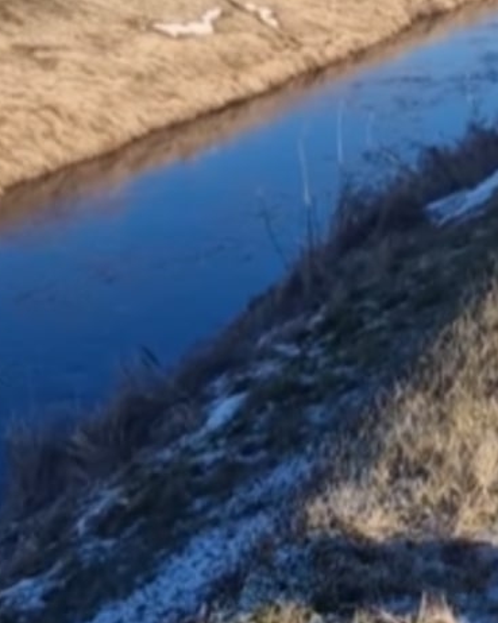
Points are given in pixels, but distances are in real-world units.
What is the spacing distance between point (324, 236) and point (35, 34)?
11.5 m

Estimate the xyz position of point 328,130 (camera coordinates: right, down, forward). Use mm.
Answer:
(1183, -2696, 21653)

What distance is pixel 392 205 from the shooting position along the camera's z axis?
14.2m

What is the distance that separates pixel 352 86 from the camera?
25.0m

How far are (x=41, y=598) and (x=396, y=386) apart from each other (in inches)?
83.0

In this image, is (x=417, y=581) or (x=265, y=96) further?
(x=265, y=96)

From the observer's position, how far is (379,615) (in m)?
5.24

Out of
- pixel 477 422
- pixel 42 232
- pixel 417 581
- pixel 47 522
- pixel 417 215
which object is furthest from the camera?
pixel 42 232

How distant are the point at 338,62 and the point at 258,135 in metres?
5.91

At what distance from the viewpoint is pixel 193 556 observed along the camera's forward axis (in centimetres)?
647

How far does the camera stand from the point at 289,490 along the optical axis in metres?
6.91

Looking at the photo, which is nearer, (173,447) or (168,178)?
(173,447)

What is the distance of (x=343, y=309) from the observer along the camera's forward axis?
10.6 metres

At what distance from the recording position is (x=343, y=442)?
7.12m

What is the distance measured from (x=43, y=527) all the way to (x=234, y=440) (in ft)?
4.00

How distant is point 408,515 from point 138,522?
215 centimetres

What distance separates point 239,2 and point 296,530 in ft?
77.6

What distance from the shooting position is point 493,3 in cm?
3406

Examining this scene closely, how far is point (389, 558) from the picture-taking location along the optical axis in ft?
18.5

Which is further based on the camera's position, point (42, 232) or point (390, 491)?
point (42, 232)

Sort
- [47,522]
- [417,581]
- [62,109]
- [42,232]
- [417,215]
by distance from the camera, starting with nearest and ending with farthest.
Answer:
1. [417,581]
2. [47,522]
3. [417,215]
4. [42,232]
5. [62,109]

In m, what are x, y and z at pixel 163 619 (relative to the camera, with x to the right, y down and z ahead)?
(-0.34, 1.23, 5.88)

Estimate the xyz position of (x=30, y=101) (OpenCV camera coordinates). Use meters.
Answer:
(-3.17, -3.06, 21.63)
